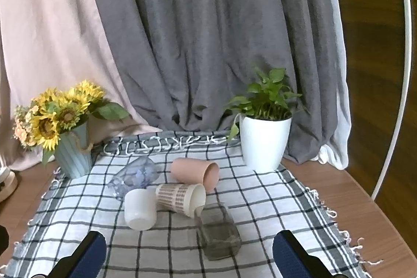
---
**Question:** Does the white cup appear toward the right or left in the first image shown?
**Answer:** Left.

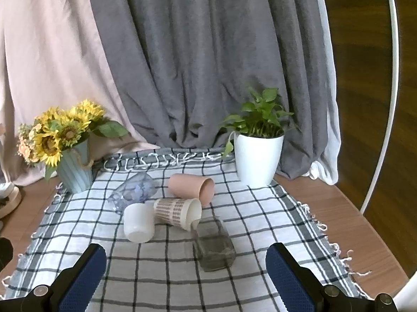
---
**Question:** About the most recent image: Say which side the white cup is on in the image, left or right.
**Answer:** Left.

